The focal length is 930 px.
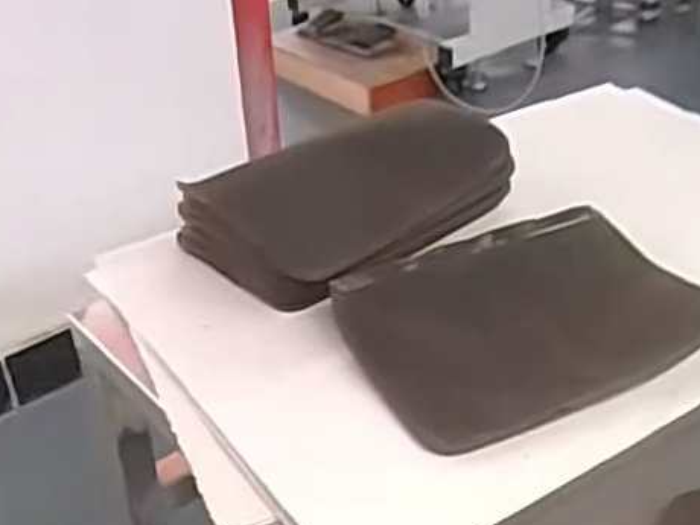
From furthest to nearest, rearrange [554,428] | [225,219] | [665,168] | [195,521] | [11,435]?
1. [11,435]
2. [195,521]
3. [665,168]
4. [225,219]
5. [554,428]

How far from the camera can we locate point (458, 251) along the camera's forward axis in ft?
2.06

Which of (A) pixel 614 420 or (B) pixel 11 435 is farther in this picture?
(B) pixel 11 435

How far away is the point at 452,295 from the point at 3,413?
122.5cm

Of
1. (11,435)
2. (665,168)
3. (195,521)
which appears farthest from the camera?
(11,435)

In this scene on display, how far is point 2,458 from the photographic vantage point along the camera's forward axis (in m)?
1.49

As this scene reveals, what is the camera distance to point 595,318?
1.934 feet

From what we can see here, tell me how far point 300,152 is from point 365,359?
19.9 cm

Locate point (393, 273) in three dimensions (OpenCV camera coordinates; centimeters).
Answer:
(2.8, 0.7, 61.1)

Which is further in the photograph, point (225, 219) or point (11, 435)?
point (11, 435)

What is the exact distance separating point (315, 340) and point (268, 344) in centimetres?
3.2

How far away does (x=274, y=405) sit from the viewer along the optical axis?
1.850 ft

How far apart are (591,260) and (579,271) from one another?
17mm

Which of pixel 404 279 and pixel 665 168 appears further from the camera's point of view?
pixel 665 168

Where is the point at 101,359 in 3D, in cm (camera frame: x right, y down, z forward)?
(-16.7, 6.5, 61.2)

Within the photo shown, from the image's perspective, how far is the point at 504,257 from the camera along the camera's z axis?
62.5 cm

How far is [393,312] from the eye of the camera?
0.58m

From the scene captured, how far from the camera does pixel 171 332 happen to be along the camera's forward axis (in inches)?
23.69

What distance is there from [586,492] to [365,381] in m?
0.14

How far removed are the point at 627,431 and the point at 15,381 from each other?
1342 millimetres

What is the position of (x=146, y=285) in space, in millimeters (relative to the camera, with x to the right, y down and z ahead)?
(-143, 16, 645)

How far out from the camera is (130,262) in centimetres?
69.8

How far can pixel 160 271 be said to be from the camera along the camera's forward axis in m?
0.66
